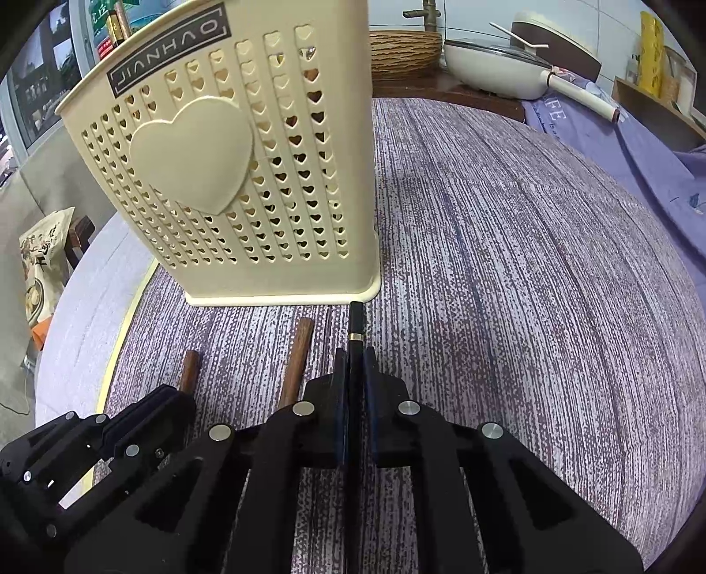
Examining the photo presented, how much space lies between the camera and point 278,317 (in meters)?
0.151

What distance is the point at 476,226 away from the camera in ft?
0.595

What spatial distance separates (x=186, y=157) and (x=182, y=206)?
1.12 inches

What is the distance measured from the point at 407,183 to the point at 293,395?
188 millimetres

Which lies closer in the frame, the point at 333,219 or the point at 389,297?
the point at 333,219

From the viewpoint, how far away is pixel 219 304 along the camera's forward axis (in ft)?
0.517

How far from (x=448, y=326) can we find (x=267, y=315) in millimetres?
102

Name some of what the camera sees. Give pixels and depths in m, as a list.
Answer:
- white pan [493,74]: 0.394 m
- black stick [356,321]: 0.138 m

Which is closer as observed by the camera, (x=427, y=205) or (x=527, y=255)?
(x=527, y=255)

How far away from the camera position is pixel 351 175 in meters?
0.090

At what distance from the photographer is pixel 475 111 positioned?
354 millimetres

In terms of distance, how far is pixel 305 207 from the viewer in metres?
0.103

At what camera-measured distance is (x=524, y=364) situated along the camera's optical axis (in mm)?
117

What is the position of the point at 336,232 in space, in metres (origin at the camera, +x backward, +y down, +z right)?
(-0.114, -0.022, -0.007)

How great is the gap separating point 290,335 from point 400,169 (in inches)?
7.20

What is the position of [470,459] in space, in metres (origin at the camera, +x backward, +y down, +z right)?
(-0.062, 0.051, 0.035)

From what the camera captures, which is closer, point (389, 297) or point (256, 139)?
point (256, 139)

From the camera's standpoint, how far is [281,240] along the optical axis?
118 mm
